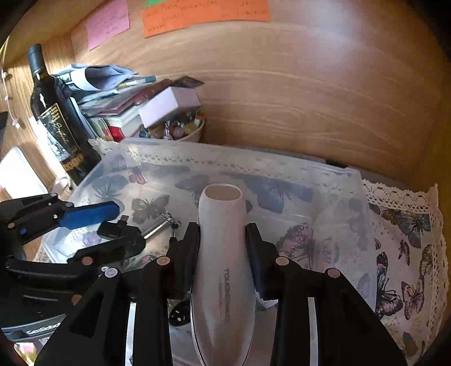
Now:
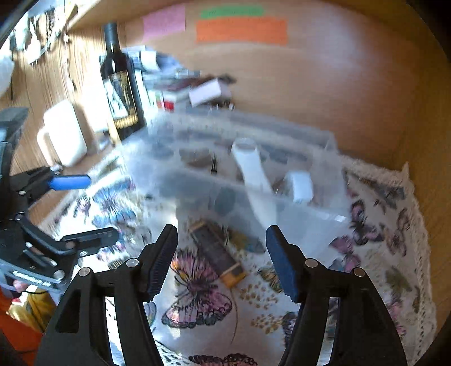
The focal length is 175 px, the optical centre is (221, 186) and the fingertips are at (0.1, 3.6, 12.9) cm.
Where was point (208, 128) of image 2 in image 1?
[168, 160]
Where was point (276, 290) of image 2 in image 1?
out of view
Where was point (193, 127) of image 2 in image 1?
[149, 161]
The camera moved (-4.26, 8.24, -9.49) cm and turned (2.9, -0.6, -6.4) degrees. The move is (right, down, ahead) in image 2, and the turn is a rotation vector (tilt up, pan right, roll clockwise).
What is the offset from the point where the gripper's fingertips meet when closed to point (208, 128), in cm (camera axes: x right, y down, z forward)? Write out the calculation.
In image 1: (168, 160)
Lens distortion: small
Without the rotation = (168, 160) rotated by (-2.9, 0.6, 6.4) degrees = (173, 163)
Shift in x = 173 - 208 = -35 px
Pixels from centre = 173 - 221 = -48 px
Depth = (focal length * move right - pixels from centre * move ahead) / shift = (175 * (-4.26) - (-48) * (-9.49)) / (-35) = (-745.5 - 455.52) / (-35) = -1201.02 / (-35) = 34.3 cm
Right of the camera ~ -2.6 cm
Down from the camera ~ -12.0 cm
Offset = (right, down, depth) - fingertips = (-2.6, -12.0, 34.3) - (0.1, 3.6, 12.9) = (-2.7, -15.6, 21.4) cm
If I closed now, would that point be between the fingertips? no
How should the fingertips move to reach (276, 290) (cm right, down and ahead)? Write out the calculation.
In image 1: out of view, so can't triangulate
Depth by eye ~ 13.9 cm
Right of the camera ~ 5.3 cm
Down from the camera ~ 9.9 cm
Offset = (right, down, depth) - fingertips = (5.3, 9.9, 13.9) - (0.1, 3.6, 12.9) = (5.2, 6.3, 1.0) cm
If I closed now, would that point be between the fingertips? no
